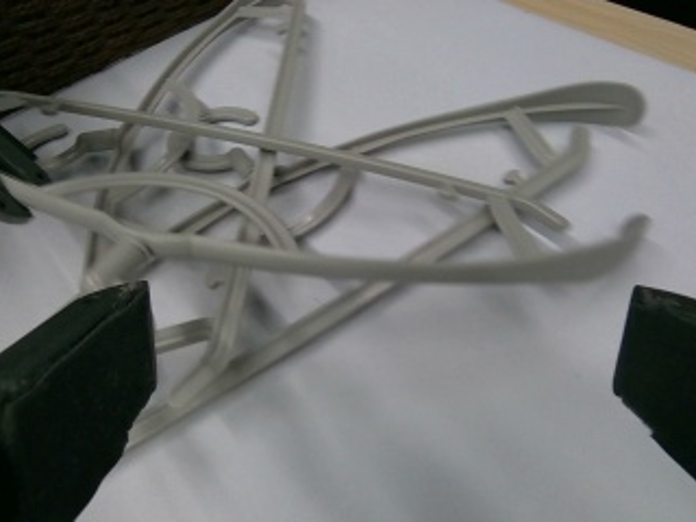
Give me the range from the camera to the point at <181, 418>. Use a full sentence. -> The point at <181, 418> has a depth from the camera of 200 millimeters.
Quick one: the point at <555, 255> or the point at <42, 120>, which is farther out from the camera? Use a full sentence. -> Between the point at <42, 120> and the point at <555, 255>, the more distant from the lens is the point at <42, 120>.
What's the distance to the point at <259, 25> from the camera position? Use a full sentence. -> Measured from the camera, the point at <259, 25> is 395 millimeters away.
